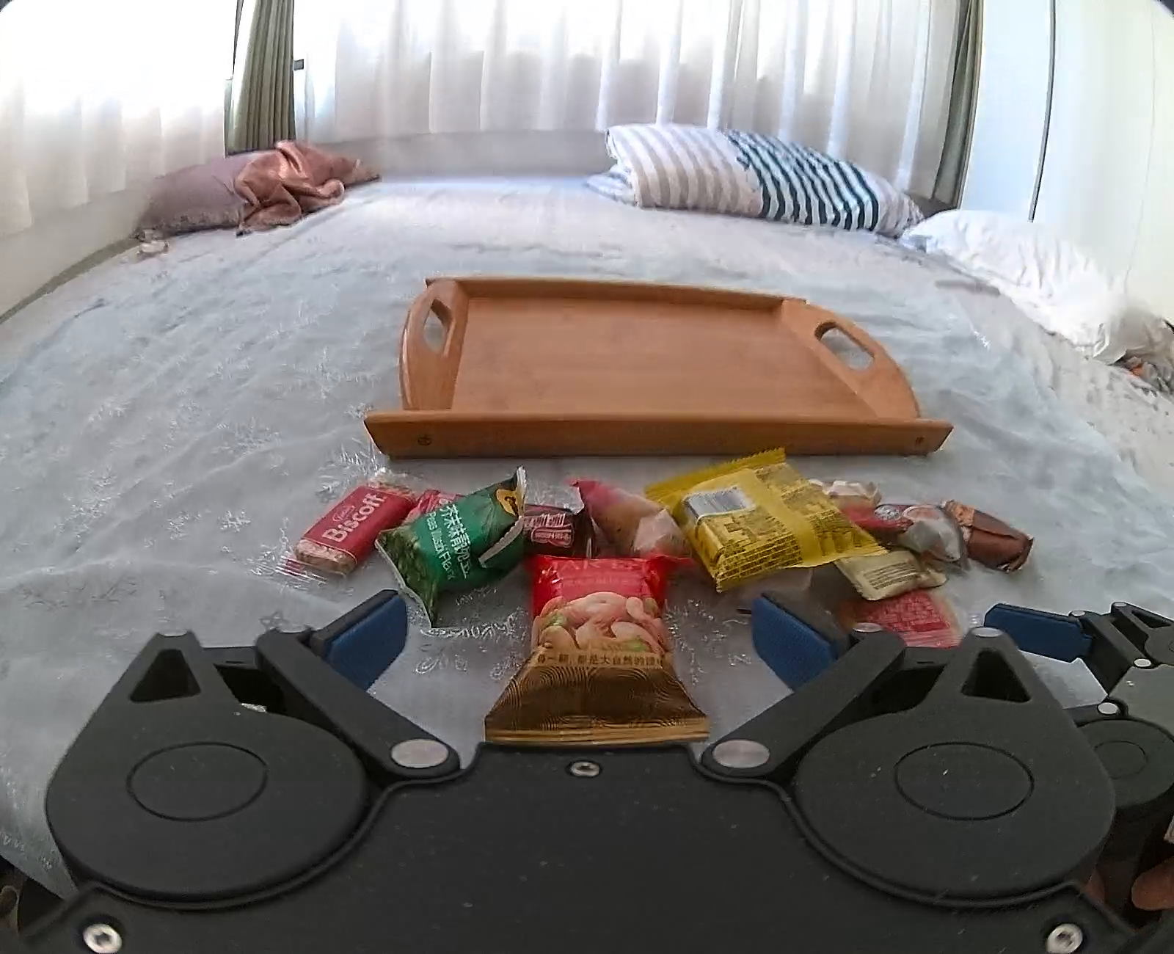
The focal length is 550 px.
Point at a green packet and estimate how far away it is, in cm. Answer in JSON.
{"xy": [470, 541], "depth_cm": 19.6}
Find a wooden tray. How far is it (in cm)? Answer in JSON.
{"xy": [540, 365], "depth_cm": 37.3}
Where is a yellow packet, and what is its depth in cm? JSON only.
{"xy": [752, 518], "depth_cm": 21.5}
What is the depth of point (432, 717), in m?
0.163
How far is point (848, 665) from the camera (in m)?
0.079
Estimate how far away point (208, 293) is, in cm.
50.3
